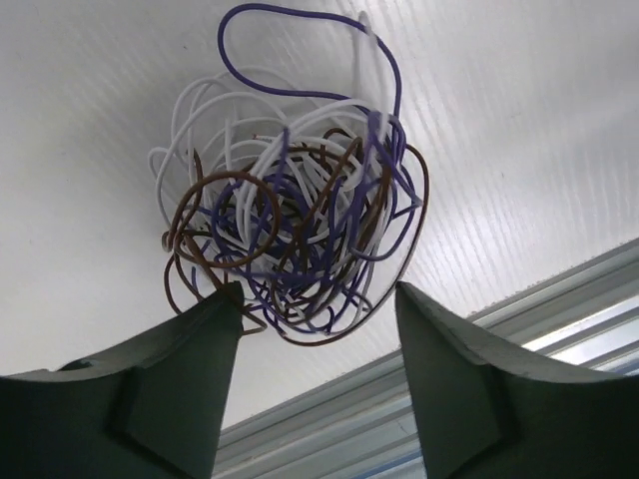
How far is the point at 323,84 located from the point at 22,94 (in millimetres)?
106

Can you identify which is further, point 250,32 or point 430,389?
point 250,32

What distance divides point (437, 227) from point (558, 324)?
0.349 feet

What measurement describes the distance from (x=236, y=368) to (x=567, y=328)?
0.626 ft

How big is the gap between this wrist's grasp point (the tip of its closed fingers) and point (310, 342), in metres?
0.066

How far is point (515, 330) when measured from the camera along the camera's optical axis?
217 millimetres

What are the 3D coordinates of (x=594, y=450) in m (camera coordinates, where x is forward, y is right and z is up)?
(0.045, 0.034, -0.024)

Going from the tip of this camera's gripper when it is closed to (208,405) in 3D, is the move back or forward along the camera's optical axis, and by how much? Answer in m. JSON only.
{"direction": "back", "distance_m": 0.042}

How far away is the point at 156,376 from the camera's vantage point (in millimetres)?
76

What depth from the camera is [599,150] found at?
6.28 inches

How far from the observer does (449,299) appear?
20.1 cm

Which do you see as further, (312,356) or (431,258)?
(312,356)

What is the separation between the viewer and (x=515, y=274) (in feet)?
0.636

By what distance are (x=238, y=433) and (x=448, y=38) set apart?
24.8cm

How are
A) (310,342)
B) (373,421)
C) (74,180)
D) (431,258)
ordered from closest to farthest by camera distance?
1. (74,180)
2. (431,258)
3. (310,342)
4. (373,421)

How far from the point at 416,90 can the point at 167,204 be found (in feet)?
0.358

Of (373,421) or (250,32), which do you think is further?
(373,421)

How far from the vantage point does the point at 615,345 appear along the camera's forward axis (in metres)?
0.226

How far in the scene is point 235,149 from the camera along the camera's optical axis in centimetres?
14.9

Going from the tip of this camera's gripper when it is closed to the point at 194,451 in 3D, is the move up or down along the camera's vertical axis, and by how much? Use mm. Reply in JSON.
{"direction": "down", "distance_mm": 33}

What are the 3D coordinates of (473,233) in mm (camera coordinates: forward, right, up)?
(179, 76, 8)

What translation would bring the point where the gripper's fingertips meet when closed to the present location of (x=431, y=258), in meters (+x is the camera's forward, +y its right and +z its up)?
(0.036, 0.060, 0.012)

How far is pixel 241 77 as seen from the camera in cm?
13.8

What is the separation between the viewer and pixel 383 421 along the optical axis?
0.830 ft

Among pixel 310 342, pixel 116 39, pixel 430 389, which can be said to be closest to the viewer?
pixel 430 389

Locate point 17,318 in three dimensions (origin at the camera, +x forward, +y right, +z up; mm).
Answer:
(192, -142, -34)

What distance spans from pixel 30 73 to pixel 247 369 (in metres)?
0.166
